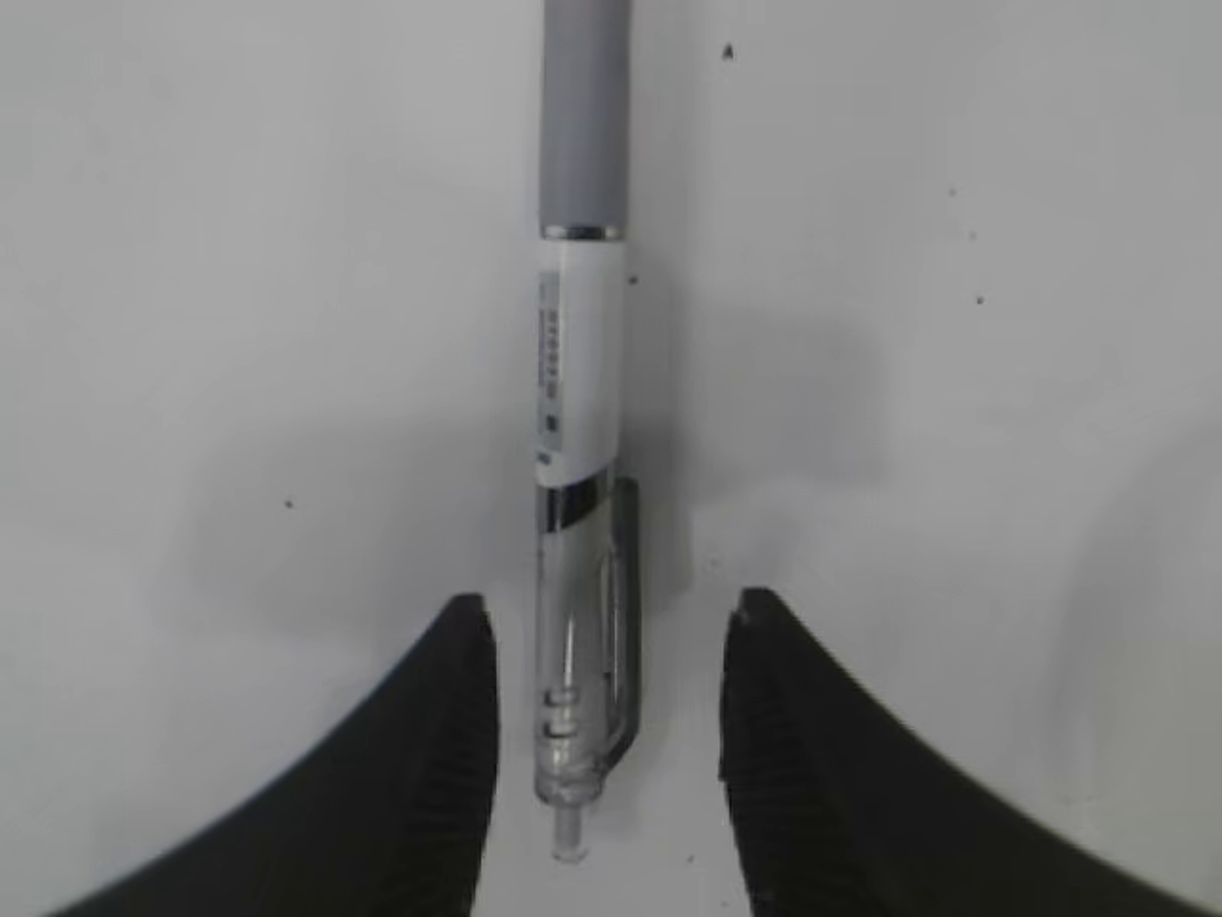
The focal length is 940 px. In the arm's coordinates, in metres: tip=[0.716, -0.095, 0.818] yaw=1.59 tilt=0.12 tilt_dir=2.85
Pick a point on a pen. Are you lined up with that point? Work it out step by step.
Pen: at (577, 480)
Where the gripper would land: (600, 576)
Error right in the picture ≈ -0.004 m
Error up in the picture ≈ 0.014 m
Picture right, in the arm's axes = (cos(yaw), sin(yaw)) = (cos(1.59), sin(1.59)) = (-0.019, 1.000)
Picture up, in the arm's axes = (-sin(yaw), cos(yaw)) = (-1.000, -0.019)
Move = error right × picture right + error up × picture up = -0.004 × (-0.019, 1.000) + 0.014 × (-1.000, -0.019) = (-0.014, -0.004) m
Goal = tip + move = (0.716, -0.095) + (-0.014, -0.004) = (0.702, -0.099) m
Distance to move = √((-0.014)² + (-0.004)²) = 0.015 m
Lined up (within 0.02 m)? 0.015 < 0.02, so yes
